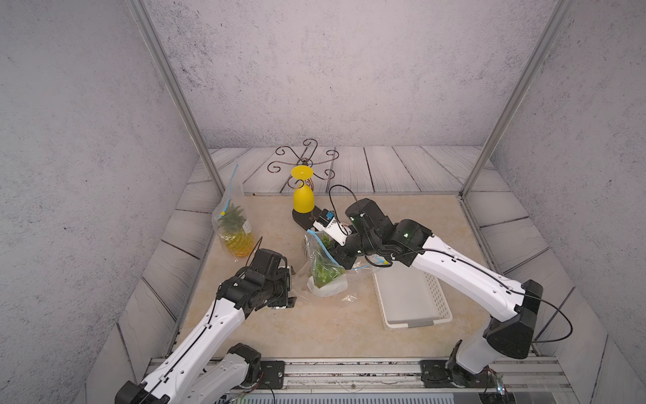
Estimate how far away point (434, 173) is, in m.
1.195
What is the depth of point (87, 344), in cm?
57.0
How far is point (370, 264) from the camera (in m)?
0.630
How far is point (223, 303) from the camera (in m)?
0.516
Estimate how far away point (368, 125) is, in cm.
101.2
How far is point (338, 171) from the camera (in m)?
1.180
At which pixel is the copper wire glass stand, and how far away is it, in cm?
(306, 216), 111.8 cm
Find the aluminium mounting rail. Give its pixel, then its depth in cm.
(278, 376), 74.0 cm
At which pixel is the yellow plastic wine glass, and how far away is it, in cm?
(303, 196), 91.9 cm
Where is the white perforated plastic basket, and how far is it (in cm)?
(407, 297), 87.8 cm
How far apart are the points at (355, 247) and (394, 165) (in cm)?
68.2
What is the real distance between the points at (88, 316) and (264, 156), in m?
0.767
